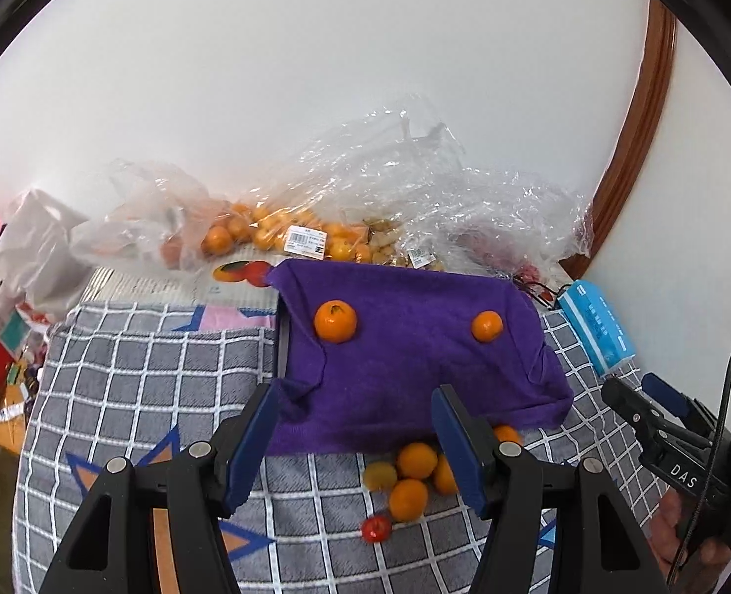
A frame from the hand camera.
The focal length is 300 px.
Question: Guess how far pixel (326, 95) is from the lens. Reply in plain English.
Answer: The depth is 353 mm.

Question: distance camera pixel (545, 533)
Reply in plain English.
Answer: I'd estimate 188 mm.

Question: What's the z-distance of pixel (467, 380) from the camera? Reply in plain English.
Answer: Around 312 mm.

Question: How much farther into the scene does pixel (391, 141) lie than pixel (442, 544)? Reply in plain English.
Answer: By about 166 mm.

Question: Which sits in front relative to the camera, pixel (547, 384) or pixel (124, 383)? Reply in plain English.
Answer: Pixel (124, 383), it seems.

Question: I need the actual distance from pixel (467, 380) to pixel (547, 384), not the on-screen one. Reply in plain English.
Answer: Best guess: 110 mm.

